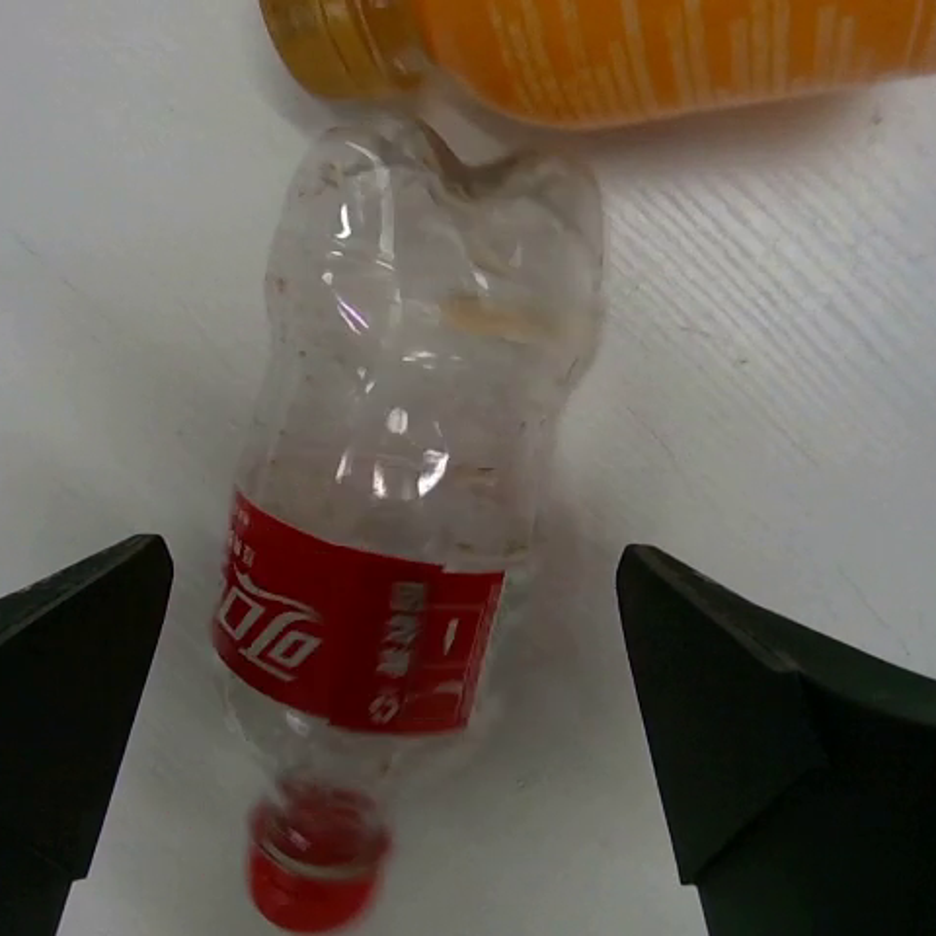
Operator: Is the red-labelled bottle at (394,490)'s pixel column index in the image lower than the orange bottle at (677,47)'s? Return JSON.
Robot: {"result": "yes"}
Operator: Taking error as where the robot ended minus where it should be, in image x increasing rightward: if it should be at the red-labelled bottle at (394,490) but ended at the orange bottle at (677,47), is the error negative or positive? Return JSON.
Robot: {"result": "positive"}
Operator: If a level laser beam moves downward across the image from its top, which of the red-labelled bottle at (394,490) or the orange bottle at (677,47) does it cross first? Return JSON.
Robot: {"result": "the orange bottle"}
Operator: Turn the image a quarter turn anticlockwise: which of the red-labelled bottle at (394,490) or the orange bottle at (677,47) is then nearer the right-hand edge? Return JSON.
Robot: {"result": "the red-labelled bottle"}
